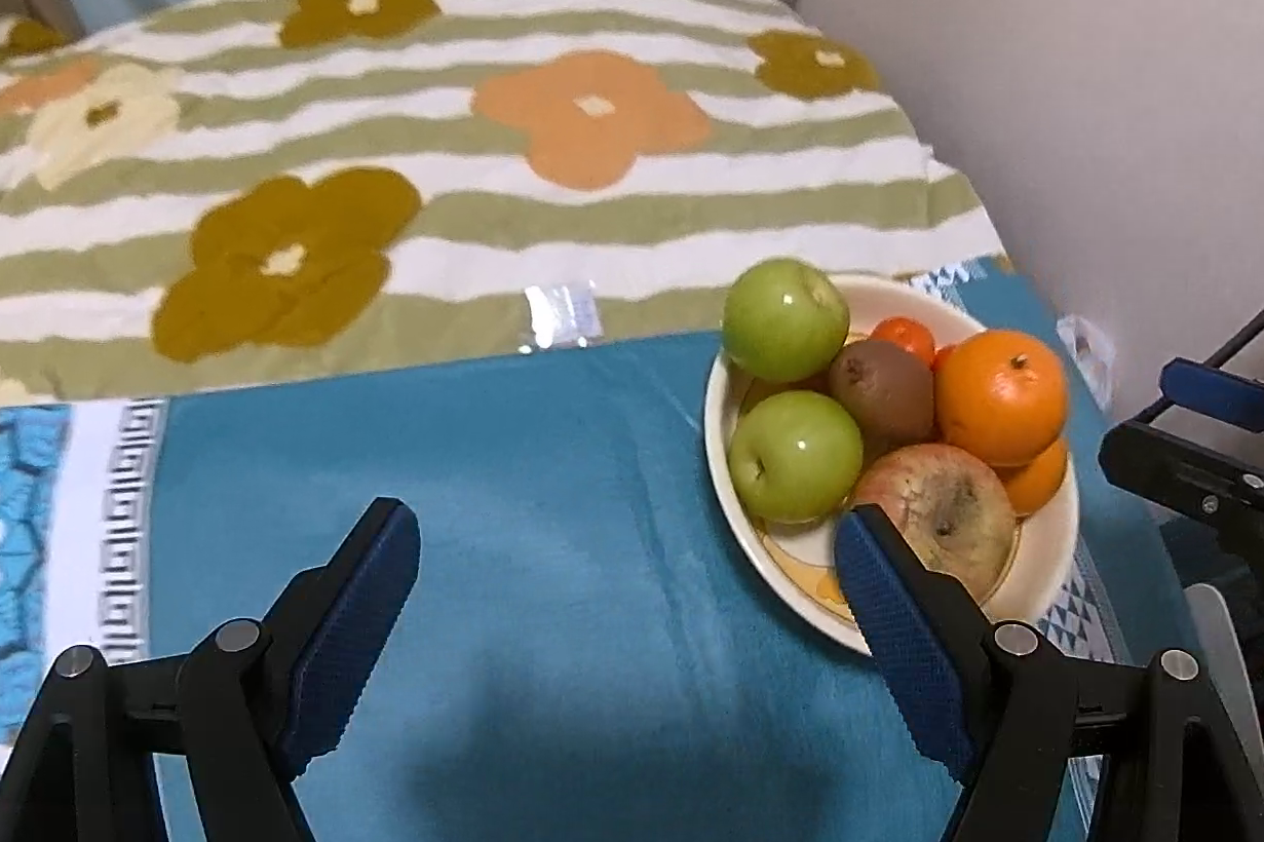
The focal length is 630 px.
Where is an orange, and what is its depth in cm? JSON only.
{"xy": [1001, 382], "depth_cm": 22.0}
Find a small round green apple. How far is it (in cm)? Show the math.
Position in the image: (796, 447)
Edges: (727, 456), (863, 456)
Size in the image = 863 − 727 = 136 px
True size ≈ 5.4 cm
Distance from the camera = focal length × true size ÷ size in the image = 630 × 5.4 ÷ 136 = 25.0 cm
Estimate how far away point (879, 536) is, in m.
0.100
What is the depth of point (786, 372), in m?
0.245
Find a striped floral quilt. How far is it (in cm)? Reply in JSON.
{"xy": [294, 178], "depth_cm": 60.0}
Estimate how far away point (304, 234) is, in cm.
56.3
